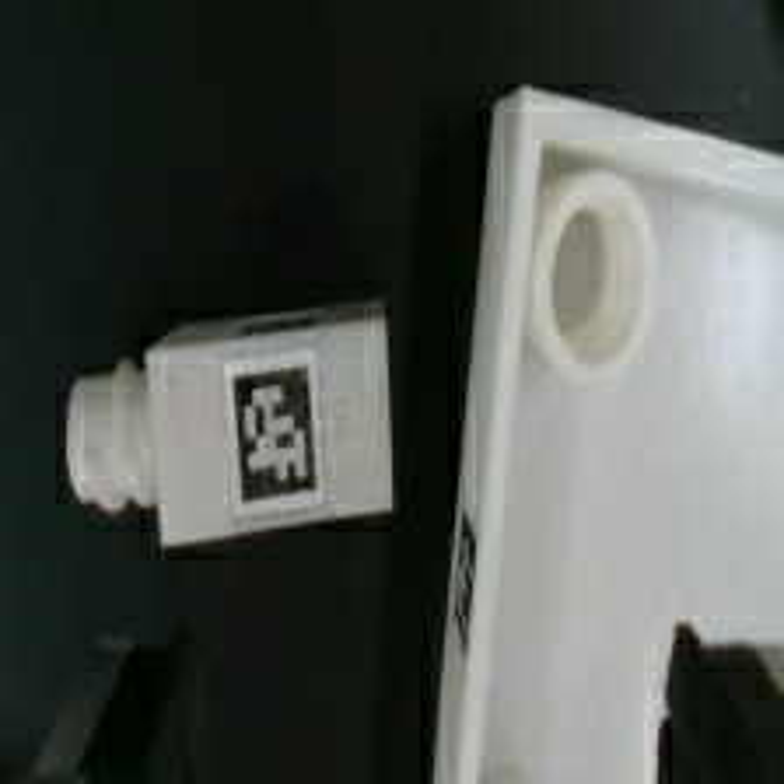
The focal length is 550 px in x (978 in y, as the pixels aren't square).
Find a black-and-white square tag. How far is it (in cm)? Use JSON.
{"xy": [274, 414], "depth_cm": 14.7}
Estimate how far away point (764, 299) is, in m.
0.180
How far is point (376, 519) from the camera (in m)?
0.182
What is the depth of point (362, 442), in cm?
14.9
